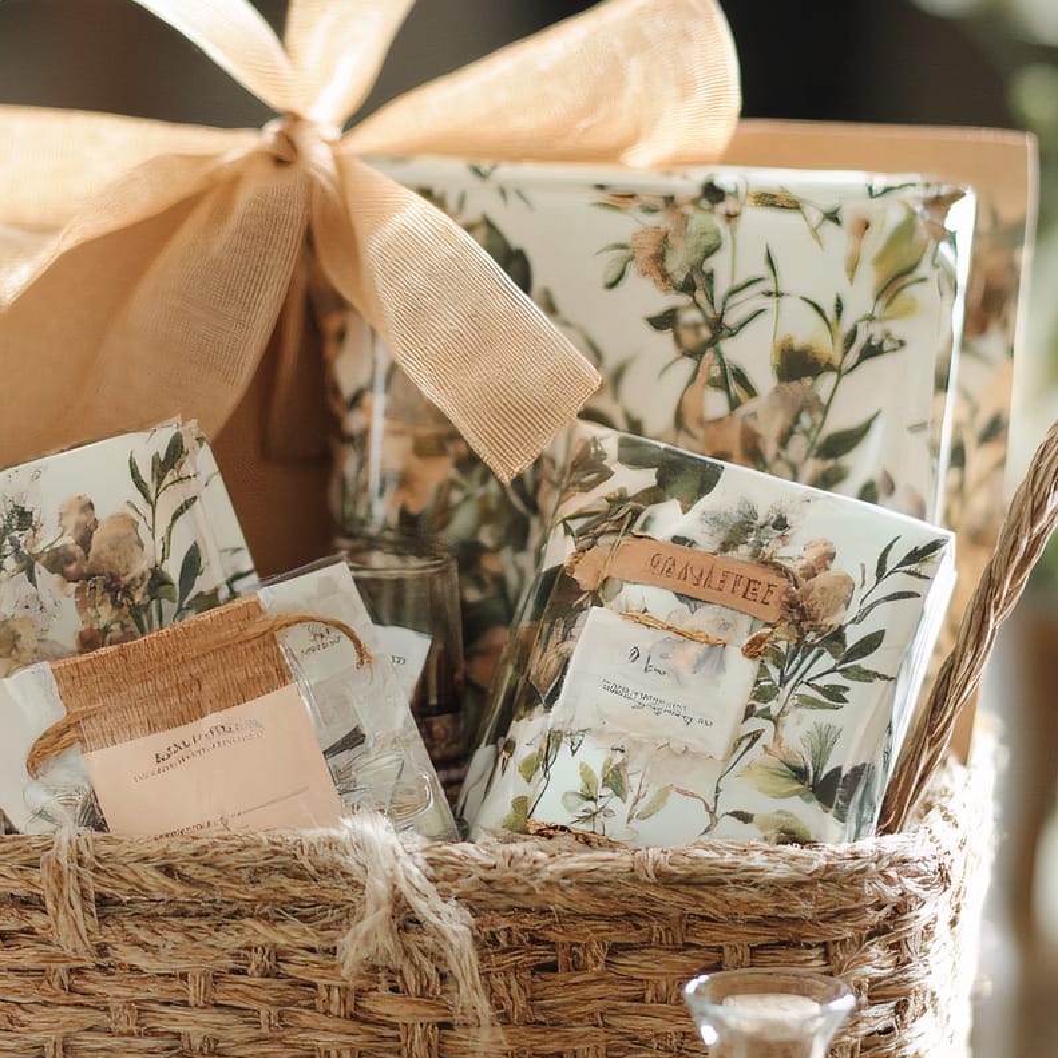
Hey, how wide's the small kraft paper tag at pixel (x=197, y=730)? 51 millimeters
how far away is the floral print package at pixel (x=677, y=347) from the small kraft paper tag at pixel (x=197, y=730) 155 millimeters
